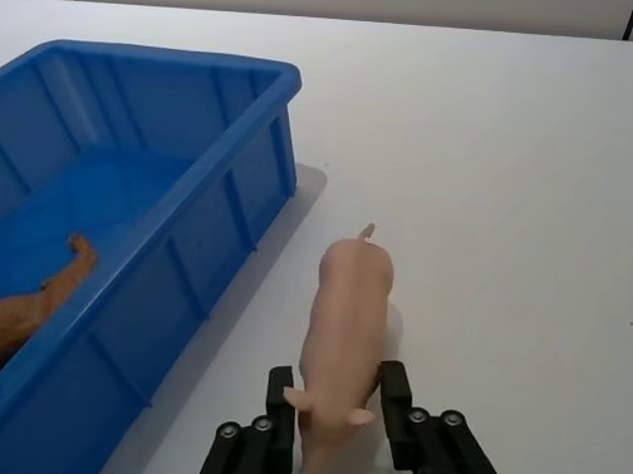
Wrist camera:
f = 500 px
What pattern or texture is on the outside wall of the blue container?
It has raised ribs running down its smooth side.
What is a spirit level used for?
It is used to check whether a surface is level or upright.
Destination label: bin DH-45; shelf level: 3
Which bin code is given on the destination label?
DH-45
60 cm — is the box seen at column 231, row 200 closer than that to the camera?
Yep
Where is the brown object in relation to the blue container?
Inside the blue container
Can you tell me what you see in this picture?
I see a toy pig between my black gripper fingers on a white surface, beside a blue bin with a brown object inside.
